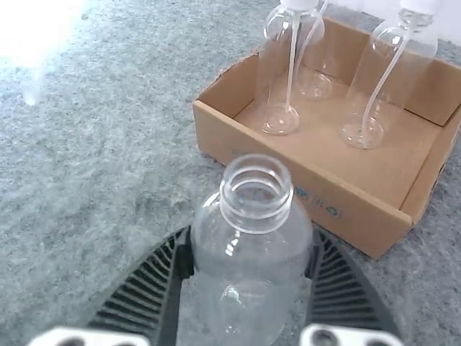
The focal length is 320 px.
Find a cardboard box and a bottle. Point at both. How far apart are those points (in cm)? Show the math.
Cardboard box: at (367, 196), depth ≈ 18.4 cm
Bottle: at (252, 232), depth ≈ 10.8 cm
Gap across the image ≈ 6.9 cm
Depth gap = 18.4 − 10.8 = 7.6 cm
Total distance = √(gap across the image² + depth gap²) = √(6.9² + 7.6²) = 10.3 cm
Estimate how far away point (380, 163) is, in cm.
26.9
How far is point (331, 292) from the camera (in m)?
0.095
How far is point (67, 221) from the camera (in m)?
0.233
